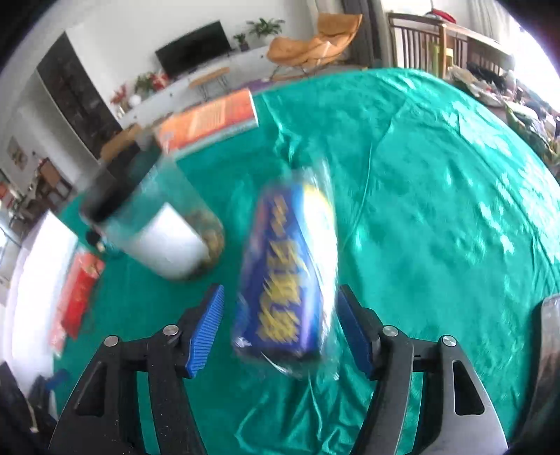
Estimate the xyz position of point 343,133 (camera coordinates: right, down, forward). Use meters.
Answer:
(0.116, -0.171, 0.333)

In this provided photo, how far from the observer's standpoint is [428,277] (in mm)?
176

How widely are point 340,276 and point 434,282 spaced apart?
102 mm

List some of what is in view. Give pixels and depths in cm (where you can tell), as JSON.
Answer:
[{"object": "green tabletop", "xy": [438, 209], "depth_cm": 21.1}, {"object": "blue packet", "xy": [284, 280]}, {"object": "clear jar", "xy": [158, 227]}]

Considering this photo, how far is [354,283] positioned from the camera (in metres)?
0.197

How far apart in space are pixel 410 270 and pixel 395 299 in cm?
3.6

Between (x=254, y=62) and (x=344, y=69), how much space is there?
1.025 metres

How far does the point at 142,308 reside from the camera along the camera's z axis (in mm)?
245

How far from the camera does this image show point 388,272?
0.634ft

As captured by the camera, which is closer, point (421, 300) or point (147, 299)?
point (421, 300)

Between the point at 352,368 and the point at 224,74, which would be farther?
the point at 224,74

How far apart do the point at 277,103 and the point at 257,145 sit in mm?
187

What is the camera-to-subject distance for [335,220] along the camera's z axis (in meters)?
0.243

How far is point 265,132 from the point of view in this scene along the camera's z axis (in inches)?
15.49

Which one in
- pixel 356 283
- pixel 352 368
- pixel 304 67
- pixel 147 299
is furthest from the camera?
pixel 304 67

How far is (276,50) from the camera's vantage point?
4.768ft

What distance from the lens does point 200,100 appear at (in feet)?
7.143

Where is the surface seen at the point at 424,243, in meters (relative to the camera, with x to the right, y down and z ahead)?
(0.161, 0.013, 0.196)
